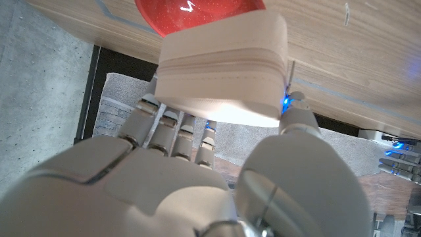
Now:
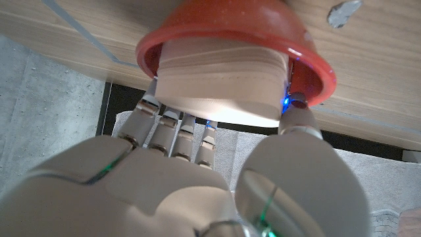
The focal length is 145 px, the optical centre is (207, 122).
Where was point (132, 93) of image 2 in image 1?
[121, 58]
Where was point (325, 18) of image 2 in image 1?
out of view
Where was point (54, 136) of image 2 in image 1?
[41, 92]
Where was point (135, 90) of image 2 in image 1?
[123, 56]
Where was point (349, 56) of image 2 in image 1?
[294, 12]
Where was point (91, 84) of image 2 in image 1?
[79, 47]
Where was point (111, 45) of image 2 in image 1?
out of view
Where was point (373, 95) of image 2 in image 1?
[321, 57]
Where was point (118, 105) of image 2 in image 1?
[107, 67]
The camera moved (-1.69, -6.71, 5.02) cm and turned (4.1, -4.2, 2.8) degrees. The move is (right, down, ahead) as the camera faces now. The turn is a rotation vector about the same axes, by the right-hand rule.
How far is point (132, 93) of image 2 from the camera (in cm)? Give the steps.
Same point in image 1: (121, 58)
Lens distortion: small, but non-square pixels can throw off triangulation
Depth ≈ 54.5 cm
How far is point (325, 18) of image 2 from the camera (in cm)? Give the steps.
Same point in image 1: out of view, so can't triangulate
Depth ≈ 11.0 cm
